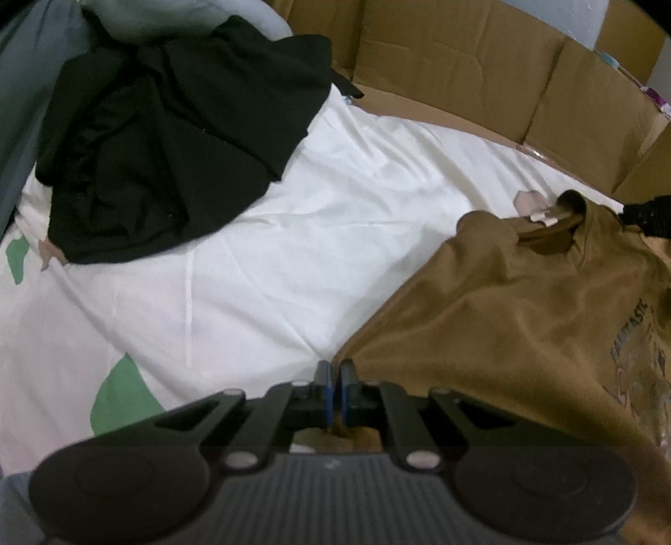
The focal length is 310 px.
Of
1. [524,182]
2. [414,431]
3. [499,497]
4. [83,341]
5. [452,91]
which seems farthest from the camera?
[452,91]

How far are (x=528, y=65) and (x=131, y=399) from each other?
62.8 cm

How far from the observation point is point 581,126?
35.4 centimetres

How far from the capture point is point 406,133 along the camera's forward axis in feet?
0.98

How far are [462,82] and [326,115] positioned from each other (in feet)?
1.00

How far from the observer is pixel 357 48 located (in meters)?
0.39

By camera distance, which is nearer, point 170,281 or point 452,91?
point 170,281

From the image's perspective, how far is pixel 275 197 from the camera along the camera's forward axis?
218 millimetres

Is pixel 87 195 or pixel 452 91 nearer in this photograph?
pixel 87 195

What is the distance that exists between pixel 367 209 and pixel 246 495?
214 mm

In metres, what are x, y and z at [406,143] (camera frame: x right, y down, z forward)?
(0.073, -0.150, 0.289)

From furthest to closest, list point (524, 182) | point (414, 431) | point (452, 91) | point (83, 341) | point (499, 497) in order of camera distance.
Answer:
1. point (452, 91)
2. point (524, 182)
3. point (83, 341)
4. point (414, 431)
5. point (499, 497)

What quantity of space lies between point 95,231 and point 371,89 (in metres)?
0.43

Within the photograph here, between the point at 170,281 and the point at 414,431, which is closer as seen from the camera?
the point at 414,431

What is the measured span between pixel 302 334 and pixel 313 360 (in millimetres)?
17

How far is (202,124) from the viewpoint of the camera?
0.19 metres

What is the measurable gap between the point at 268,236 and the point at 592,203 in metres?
0.34

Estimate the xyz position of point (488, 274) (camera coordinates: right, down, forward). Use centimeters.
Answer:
(10.6, -1.1, 19.9)

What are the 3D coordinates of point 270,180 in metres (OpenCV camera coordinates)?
(-0.047, -0.082, 0.218)

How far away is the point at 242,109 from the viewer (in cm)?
20.0

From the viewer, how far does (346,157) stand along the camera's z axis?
25.0 centimetres

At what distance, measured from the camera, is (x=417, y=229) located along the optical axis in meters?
0.24

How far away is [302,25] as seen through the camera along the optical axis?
0.36 metres
